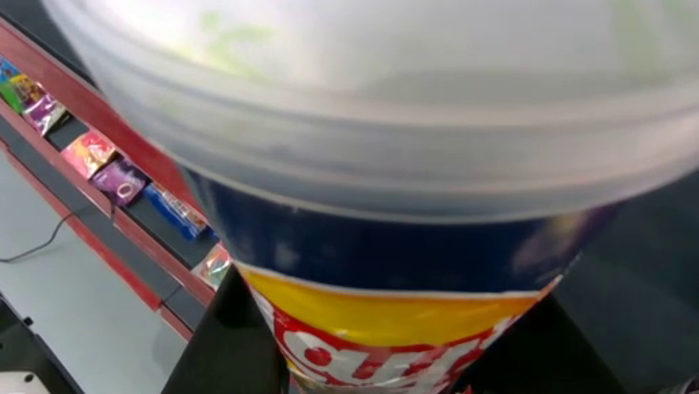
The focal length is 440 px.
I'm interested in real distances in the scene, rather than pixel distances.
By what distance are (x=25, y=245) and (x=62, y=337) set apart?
13.37 inches

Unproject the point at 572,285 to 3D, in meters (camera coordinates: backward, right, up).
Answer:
(-0.316, 0.157, -0.063)

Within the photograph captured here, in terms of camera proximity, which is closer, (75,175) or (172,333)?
(75,175)

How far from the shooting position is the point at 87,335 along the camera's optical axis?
119.2 centimetres

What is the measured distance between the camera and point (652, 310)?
307mm

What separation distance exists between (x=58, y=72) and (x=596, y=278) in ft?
1.735

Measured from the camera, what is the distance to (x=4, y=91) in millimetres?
999

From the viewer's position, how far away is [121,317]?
47.88 inches

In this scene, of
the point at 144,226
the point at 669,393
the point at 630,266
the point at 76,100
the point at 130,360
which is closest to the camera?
the point at 669,393

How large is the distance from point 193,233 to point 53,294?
774mm

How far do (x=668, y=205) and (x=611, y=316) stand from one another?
128 mm

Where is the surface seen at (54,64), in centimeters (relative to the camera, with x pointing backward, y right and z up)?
(-45.6, -30.7, 13.8)

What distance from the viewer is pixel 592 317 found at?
0.988 feet

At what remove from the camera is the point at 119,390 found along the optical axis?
111.5 cm

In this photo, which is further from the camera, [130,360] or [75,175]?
[130,360]

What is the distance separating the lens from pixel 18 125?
38.99 inches

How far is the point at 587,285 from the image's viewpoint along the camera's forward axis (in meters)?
0.317

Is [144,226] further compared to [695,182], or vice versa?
[144,226]

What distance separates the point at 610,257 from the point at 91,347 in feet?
4.218

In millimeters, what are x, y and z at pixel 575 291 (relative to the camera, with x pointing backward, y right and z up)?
(-313, 157, -67)

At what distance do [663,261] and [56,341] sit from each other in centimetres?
139.5

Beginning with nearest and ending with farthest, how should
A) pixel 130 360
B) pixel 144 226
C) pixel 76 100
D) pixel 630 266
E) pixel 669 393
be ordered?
pixel 669 393
pixel 630 266
pixel 76 100
pixel 144 226
pixel 130 360

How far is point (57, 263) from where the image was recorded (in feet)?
4.279
